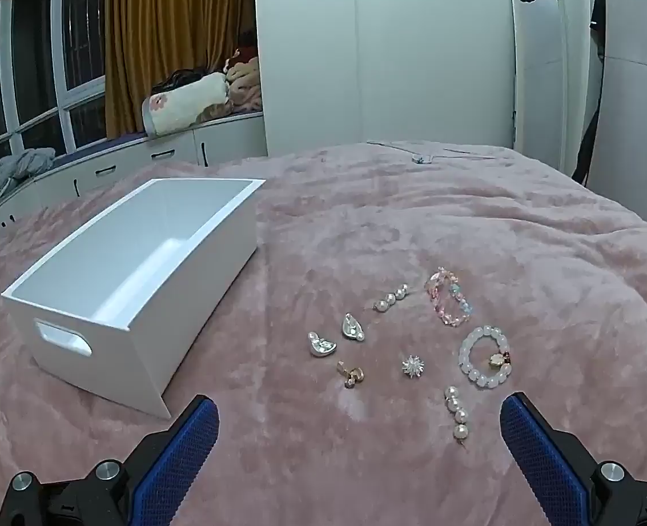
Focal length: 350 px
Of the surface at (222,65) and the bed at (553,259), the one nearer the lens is the bed at (553,259).
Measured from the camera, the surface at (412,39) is 49.6 inches away.
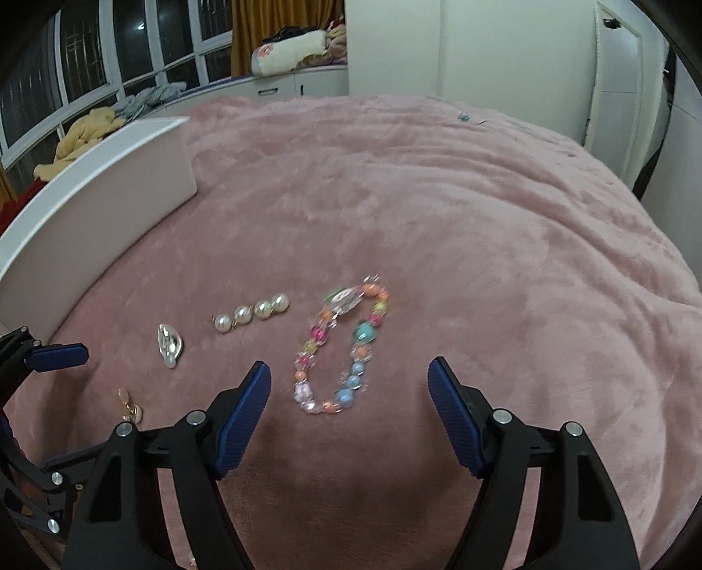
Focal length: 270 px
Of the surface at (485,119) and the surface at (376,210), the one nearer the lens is the surface at (376,210).
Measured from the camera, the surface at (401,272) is 7.4 inches away.
